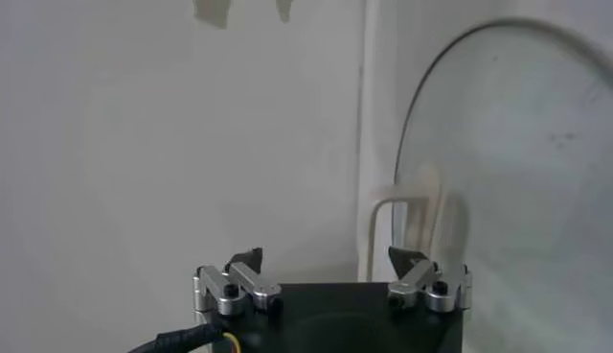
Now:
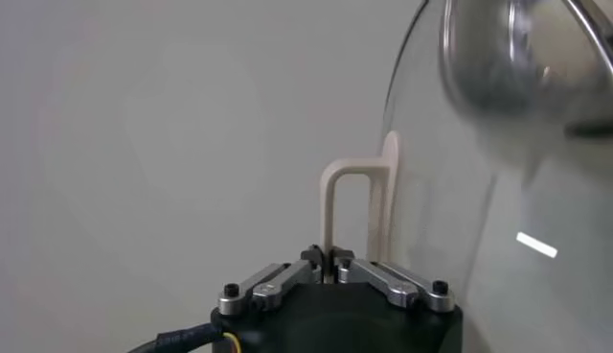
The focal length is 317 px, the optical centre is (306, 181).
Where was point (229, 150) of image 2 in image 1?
[96, 123]
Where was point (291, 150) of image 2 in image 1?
[159, 118]
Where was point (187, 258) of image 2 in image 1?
[71, 240]
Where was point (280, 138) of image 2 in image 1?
[145, 107]
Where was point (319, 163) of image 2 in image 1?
[188, 129]
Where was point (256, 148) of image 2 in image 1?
[123, 119]
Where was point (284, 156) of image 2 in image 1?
[153, 125]
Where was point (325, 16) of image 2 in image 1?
out of view
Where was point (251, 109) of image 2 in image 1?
[111, 80]
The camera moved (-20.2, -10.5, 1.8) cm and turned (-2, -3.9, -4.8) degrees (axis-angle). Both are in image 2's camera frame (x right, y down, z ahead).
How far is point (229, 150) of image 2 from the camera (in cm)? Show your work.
Same point in image 1: (96, 123)
Lens distortion: small
With the camera's turn undone = (96, 123) rotated by (2, 3.9, 4.8) degrees = (130, 98)
Shift in x = 130 − 229 = -99 px
Pixels from centre = 130 − 306 = -176 px
Depth = (focal length × move right − pixels from centre × move ahead) ÷ shift = (317 × (-20.2) − (-176) × 1.8) ÷ (-99) = (-6403.4 − (-316.8)) ÷ (-99) = -6086.6 ÷ (-99) = 61.5 cm
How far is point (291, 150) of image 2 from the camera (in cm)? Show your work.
Same point in image 1: (159, 118)
Lens distortion: small
With the camera's turn undone = (159, 118) rotated by (2, 3.9, 4.8) degrees = (189, 97)
Shift in x = 189 − 291 = -102 px
Pixels from centre = 189 − 306 = -117 px
Depth = (focal length × move right − pixels from centre × move ahead) ÷ shift = (317 × (-20.2) − (-117) × 1.8) ÷ (-102) = (-6403.4 − (-210.6)) ÷ (-102) = -6192.8 ÷ (-102) = 60.7 cm
